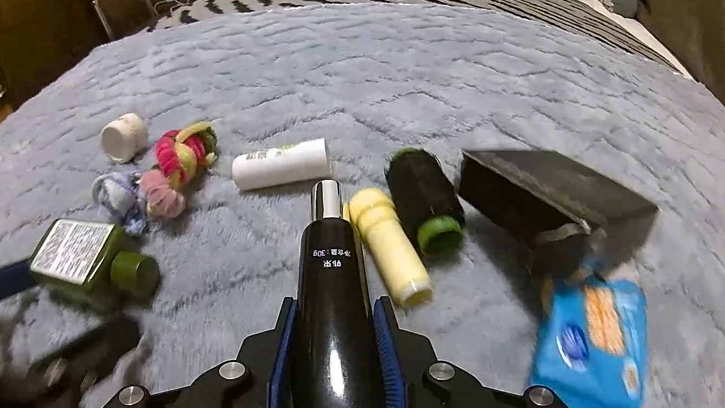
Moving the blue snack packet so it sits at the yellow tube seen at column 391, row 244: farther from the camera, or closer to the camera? farther
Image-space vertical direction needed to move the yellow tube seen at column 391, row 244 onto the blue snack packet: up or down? down
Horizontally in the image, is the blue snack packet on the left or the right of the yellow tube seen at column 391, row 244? right
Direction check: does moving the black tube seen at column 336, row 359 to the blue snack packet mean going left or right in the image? right
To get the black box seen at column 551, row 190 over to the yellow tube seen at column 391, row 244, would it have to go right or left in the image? left
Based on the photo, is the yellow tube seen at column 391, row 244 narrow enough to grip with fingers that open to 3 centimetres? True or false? True
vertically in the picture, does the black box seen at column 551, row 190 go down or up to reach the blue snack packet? down
